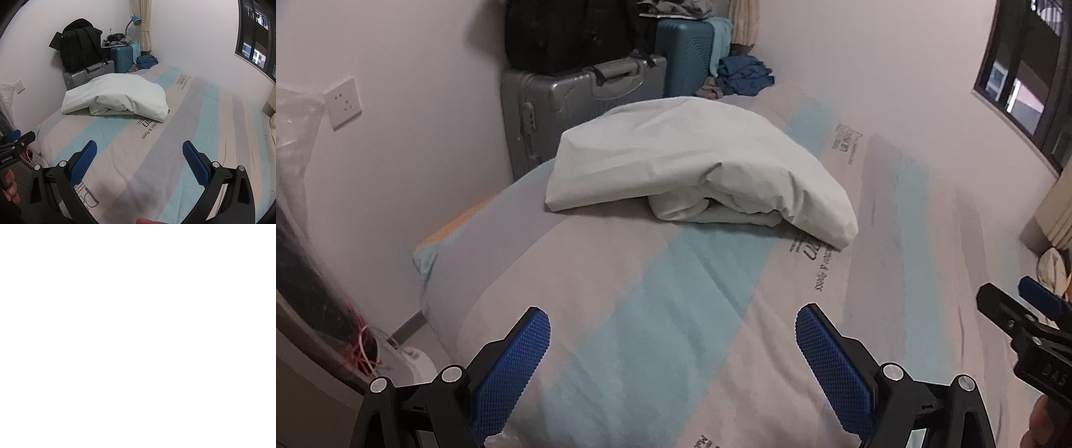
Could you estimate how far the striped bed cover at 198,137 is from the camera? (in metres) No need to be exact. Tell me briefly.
Approximately 0.44 meters.
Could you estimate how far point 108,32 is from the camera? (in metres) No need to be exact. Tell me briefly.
Approximately 0.88 meters.
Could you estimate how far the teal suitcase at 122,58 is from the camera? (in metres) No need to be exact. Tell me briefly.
Approximately 0.93 meters.
